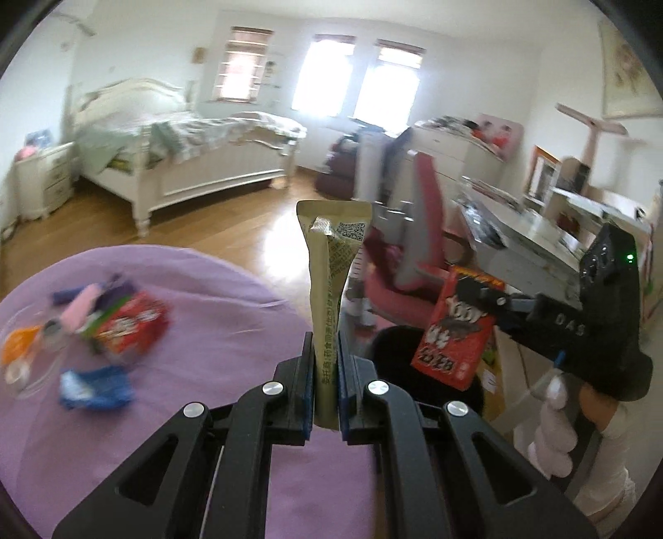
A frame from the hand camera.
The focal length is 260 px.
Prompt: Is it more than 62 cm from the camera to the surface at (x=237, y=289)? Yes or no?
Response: no

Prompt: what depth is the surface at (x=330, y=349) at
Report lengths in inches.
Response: about 3.7 in

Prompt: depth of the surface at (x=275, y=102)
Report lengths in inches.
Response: about 134.2 in

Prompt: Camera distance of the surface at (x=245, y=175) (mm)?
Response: about 2161 mm

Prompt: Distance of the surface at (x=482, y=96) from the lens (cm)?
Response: about 198.8 cm

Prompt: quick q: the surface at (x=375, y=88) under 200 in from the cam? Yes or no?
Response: yes

